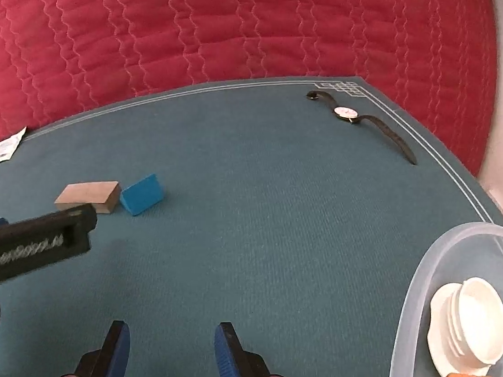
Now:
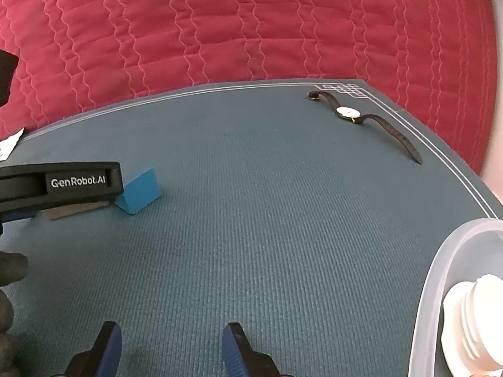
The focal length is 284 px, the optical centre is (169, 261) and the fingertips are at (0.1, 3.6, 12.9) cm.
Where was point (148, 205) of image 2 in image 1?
[151, 206]
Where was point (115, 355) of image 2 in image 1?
[124, 354]
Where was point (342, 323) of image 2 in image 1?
[333, 320]
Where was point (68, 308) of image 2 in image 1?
[78, 307]
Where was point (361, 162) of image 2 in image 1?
[357, 163]
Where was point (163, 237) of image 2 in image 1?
[166, 238]
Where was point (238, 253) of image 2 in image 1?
[238, 254]
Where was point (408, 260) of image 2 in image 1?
[399, 260]
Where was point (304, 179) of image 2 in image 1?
[301, 180]
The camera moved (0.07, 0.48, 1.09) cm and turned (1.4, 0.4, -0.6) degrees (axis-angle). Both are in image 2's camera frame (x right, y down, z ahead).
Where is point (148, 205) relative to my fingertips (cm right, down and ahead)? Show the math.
Match in image 1: (151, 206)
Lens distortion: small
With the camera's turn undone = (151, 206) rotated by (-1.4, -0.4, 0.6) degrees = (150, 213)
Parallax in y = 213 - 205 = 8 px, too small to triangulate
Estimated depth ≈ 21.3 cm
Right of the camera = (x - centre x) * depth / focal length = (148 - 169) * 21.3 / 284 = -1.6 cm
Down from the camera = (y - centre y) * depth / focal length = (205 - 261) * 21.3 / 284 = -4.2 cm
From the fingertips = (right, down, depth) - fingertips = (-1.6, -4.2, 21.3) - (0.1, 3.6, 12.9) = (-1.7, -7.8, 8.4) cm
Between the fingers? no
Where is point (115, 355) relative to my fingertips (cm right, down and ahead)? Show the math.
Match in image 1: (124, 354)
Lens distortion: small
With the camera's turn undone = (124, 354) rotated by (-1.4, -0.4, 0.6) degrees = (121, 361)
Parallax in x = 121 - 115 = 6 px, too small to triangulate
Estimated depth ≈ 11.0 cm
Right of the camera ≈ -2.2 cm
Down from the camera ≈ 3.9 cm
From the fingertips = (right, down, depth) - fingertips = (-2.2, 3.9, 11.0) - (0.1, 3.6, 12.9) = (-2.3, 0.3, -1.9) cm
Between the fingers? maybe
